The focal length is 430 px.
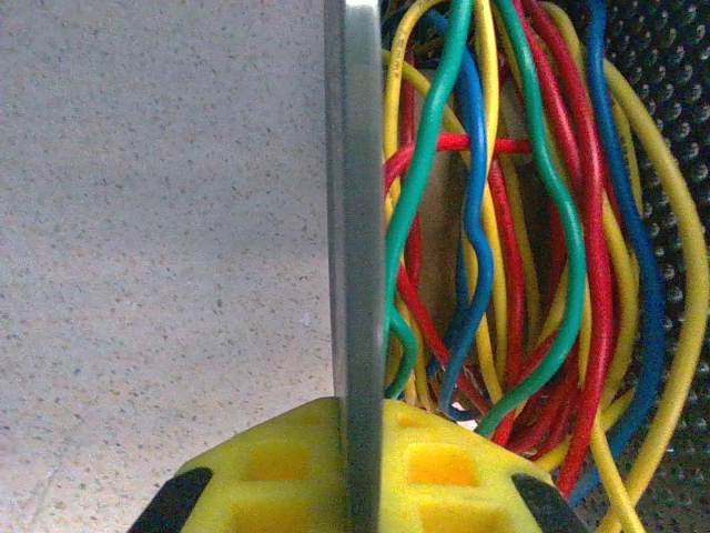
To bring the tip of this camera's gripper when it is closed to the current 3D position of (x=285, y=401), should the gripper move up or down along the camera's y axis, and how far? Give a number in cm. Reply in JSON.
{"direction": "down", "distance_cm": 6.2}

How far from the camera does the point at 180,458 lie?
278 millimetres

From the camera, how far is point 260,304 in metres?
0.314

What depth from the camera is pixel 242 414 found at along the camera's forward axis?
296mm

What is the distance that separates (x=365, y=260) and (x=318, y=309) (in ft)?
0.929

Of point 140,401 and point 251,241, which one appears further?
point 251,241

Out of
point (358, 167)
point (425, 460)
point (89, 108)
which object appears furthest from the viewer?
point (89, 108)

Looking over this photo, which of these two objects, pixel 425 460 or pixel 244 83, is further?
pixel 244 83

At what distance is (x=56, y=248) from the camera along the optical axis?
276 millimetres

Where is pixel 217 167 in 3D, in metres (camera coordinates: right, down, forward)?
(-0.102, -0.074, 0.322)

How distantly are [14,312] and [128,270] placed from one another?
67 mm

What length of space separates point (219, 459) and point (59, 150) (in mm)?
303

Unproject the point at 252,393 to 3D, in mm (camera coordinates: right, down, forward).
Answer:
(-72, 89, 301)

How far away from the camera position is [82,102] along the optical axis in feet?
0.978

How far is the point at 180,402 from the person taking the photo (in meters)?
0.284

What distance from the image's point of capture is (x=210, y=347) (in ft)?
0.974

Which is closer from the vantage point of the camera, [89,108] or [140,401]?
[140,401]

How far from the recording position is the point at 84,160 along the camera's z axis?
0.292m

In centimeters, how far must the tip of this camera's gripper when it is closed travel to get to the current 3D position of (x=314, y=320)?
23.5

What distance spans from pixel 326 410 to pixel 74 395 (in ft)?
0.828

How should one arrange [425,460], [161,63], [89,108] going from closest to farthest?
[425,460]
[89,108]
[161,63]

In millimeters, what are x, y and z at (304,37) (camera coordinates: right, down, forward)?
(-43, -197, 370)

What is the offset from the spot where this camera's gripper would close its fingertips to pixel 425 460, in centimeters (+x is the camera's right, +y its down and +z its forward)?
(1.0, -0.2, -2.2)

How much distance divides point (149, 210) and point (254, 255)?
7.9 cm

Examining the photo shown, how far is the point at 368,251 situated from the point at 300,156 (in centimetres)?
31.4

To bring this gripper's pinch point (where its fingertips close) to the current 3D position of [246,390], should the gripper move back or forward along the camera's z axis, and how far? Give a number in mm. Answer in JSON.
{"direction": "forward", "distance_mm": 207}

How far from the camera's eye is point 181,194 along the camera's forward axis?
309 millimetres
